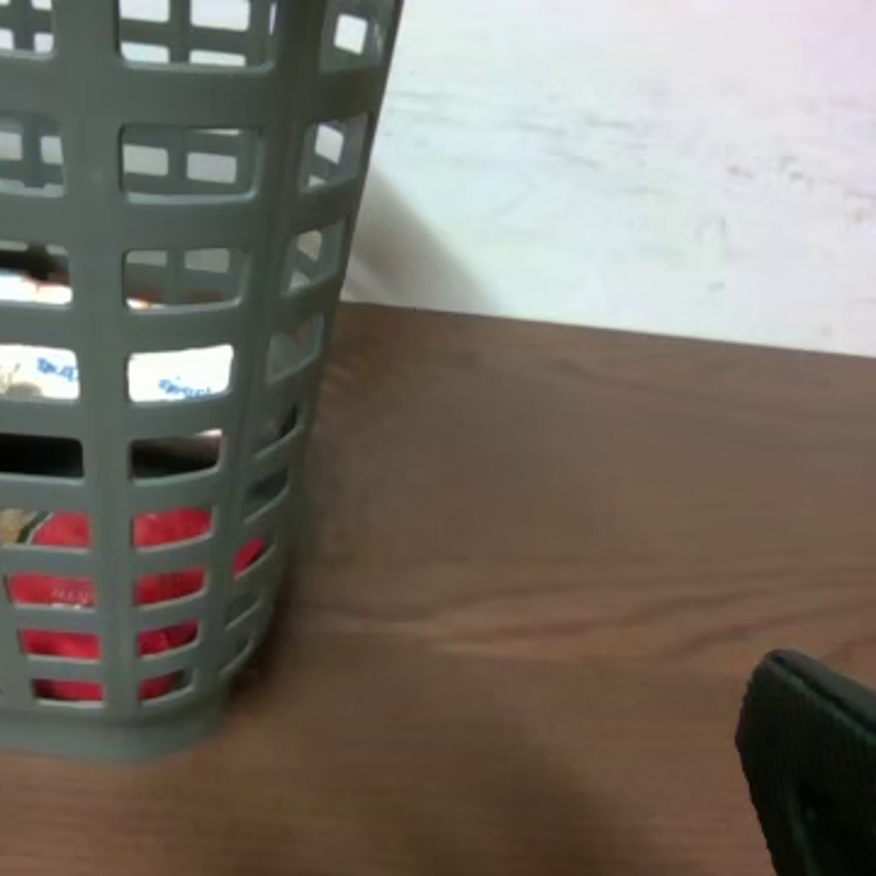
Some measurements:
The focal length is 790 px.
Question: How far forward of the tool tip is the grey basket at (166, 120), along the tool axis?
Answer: 2.8 inches

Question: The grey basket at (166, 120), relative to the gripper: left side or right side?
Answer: left

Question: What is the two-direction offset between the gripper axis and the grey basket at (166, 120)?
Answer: left by 1.1 inches, up by 2.5 inches

